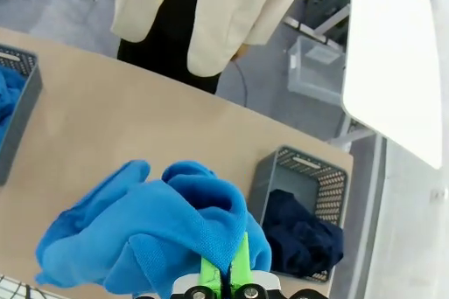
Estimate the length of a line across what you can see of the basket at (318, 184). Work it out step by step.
Actual span ≈ 25.3 cm
Edge pixels: (251, 185), (347, 186)
Apparent span = sqrt((347 - 251)^2 + (186 - 185)^2) = 96 px
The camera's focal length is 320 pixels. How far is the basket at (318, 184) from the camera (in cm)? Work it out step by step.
Depth = focal length * actual span / apparent span = 320 * 25.3 / 96 = 84.3 cm
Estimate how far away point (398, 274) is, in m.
1.746
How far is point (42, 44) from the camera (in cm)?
66.5
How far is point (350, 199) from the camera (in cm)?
207.1
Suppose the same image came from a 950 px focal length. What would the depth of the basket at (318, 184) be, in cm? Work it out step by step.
Depth = focal length * actual span / apparent span = 950 * 25.3 / 96 = 250.4 cm
